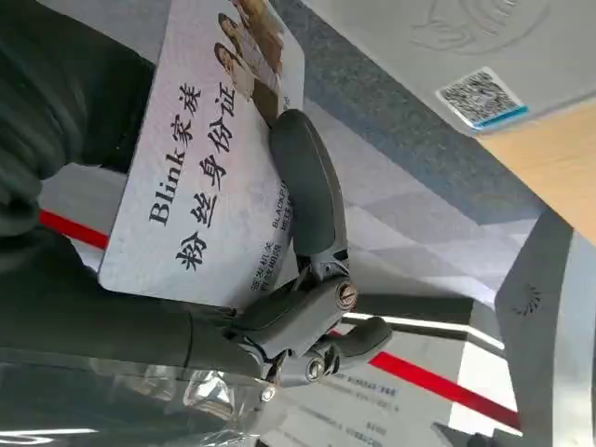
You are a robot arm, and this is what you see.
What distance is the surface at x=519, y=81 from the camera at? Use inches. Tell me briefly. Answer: The surface at x=519, y=81 is at a depth of 4.8 in.
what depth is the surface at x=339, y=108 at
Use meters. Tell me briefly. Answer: The distance from the camera to the surface at x=339, y=108 is 1.505 m.
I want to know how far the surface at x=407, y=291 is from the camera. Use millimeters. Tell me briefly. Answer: Along the camera's viewing axis, the surface at x=407, y=291 is 3529 mm out.
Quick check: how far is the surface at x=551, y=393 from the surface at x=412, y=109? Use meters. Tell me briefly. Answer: The surface at x=551, y=393 and the surface at x=412, y=109 sit about 0.942 m from each other.
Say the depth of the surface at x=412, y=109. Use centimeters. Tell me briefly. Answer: Along the camera's viewing axis, the surface at x=412, y=109 is 136.7 cm out.
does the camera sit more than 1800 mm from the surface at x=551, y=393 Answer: nope
